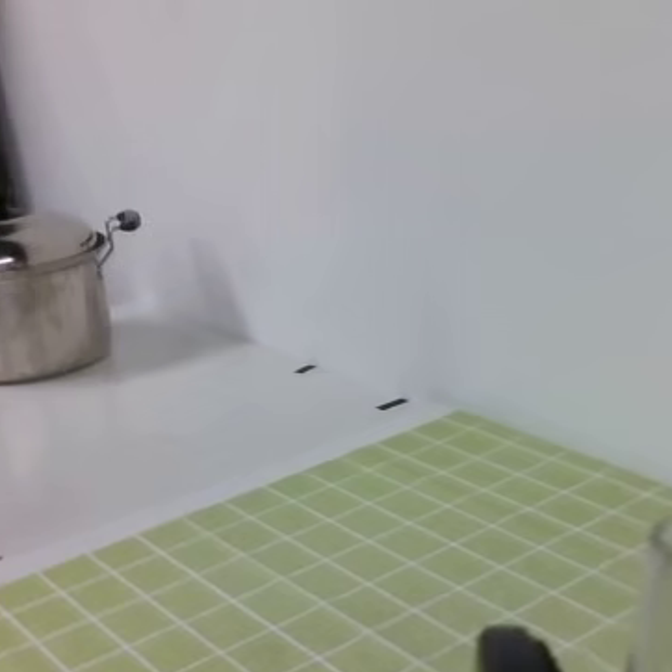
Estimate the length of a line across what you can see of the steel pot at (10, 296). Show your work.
Actual size ≈ 15.9 cm
Edges: (8, 222), (28, 380)
Size in the image = √((28 − 8)² + (380 − 222)²) = 159 px
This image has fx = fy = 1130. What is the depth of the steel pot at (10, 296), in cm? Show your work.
Depth = focal length × actual size / size in the image = 1130 × 15.9 / 159 = 113.0 cm
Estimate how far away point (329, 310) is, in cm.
111.0
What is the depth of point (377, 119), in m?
0.97
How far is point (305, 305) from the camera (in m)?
1.14
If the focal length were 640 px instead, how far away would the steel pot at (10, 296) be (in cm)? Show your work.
Depth = focal length × actual size / size in the image = 640 × 15.9 / 159 = 64.0 cm
